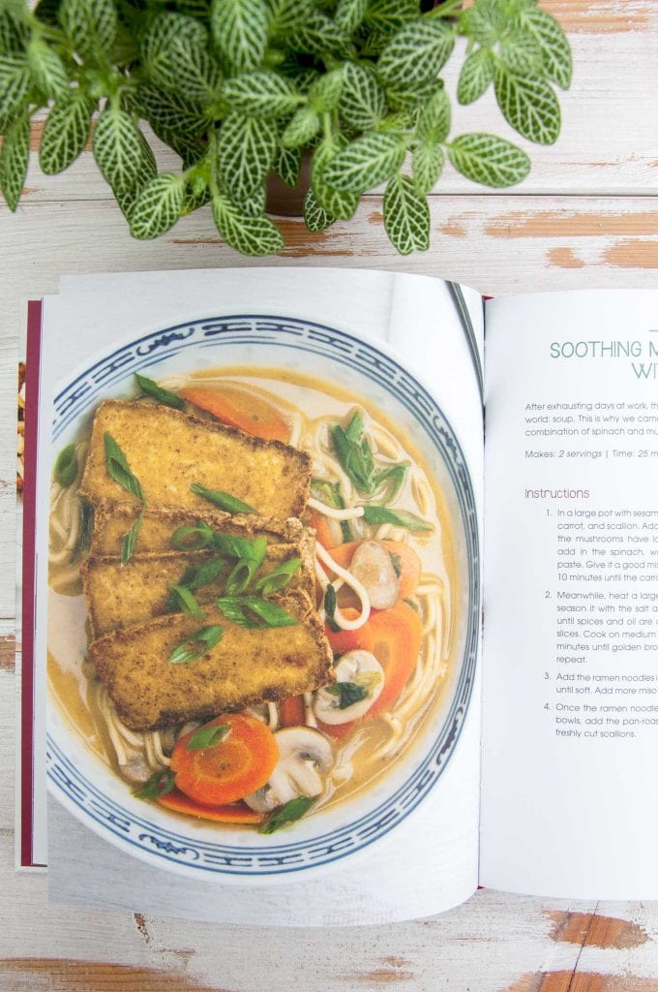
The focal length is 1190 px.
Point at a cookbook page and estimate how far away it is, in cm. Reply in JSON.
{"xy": [456, 790], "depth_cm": 46.2}
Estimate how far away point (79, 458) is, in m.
0.460
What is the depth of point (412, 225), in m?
0.384
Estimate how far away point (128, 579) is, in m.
0.451
